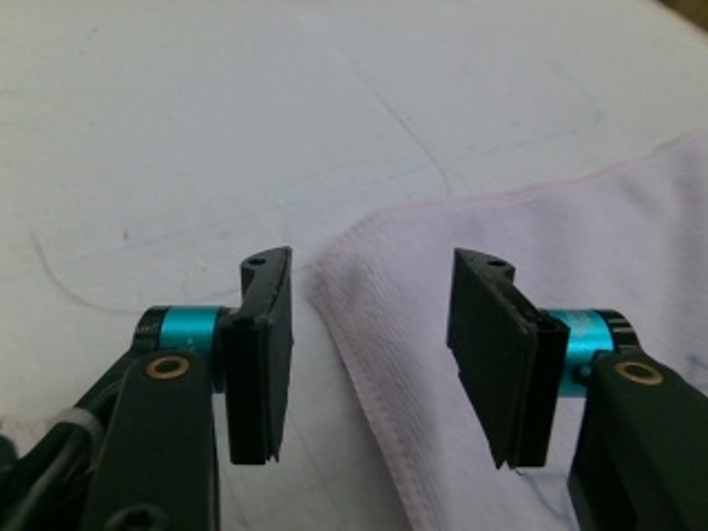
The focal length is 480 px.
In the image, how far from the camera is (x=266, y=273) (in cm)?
8.8

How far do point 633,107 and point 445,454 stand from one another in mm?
261

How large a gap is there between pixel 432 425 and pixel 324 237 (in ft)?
0.24

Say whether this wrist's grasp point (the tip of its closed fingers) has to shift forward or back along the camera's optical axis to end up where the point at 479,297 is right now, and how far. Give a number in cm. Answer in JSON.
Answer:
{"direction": "back", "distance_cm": 2.3}

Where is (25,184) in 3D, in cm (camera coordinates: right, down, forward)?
(-9.8, -2.4, 13.7)

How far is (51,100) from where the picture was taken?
161 mm

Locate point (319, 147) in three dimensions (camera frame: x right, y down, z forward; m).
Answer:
(-0.013, -0.046, 0.185)

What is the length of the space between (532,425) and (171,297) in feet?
0.31

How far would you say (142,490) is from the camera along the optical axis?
0.155 ft

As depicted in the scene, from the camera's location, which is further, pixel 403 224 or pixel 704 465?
pixel 403 224

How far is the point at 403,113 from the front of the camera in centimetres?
21.5

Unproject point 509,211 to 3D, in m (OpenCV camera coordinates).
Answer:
(0.061, -0.021, 0.192)

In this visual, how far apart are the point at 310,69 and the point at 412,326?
14.0cm

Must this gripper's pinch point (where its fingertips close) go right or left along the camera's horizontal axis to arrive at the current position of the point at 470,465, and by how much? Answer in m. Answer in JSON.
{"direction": "right", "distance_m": 0.022}

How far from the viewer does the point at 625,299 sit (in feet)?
0.59

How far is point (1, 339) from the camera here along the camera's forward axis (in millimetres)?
109

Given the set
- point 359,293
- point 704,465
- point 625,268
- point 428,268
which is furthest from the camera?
point 625,268

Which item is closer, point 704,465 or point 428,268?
point 704,465

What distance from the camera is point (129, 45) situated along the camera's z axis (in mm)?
192

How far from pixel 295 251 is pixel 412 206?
0.168 feet

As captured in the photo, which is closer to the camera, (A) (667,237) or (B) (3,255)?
(B) (3,255)

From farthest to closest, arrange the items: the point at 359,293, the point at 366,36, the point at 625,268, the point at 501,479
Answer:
the point at 366,36 > the point at 625,268 > the point at 359,293 > the point at 501,479

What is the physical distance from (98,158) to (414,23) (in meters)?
0.20

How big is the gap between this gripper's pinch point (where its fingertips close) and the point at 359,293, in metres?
0.02

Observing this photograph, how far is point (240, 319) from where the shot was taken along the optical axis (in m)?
0.07

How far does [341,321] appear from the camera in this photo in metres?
0.13

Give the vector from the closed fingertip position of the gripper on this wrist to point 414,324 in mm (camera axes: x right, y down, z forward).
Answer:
(14, 9, 19)
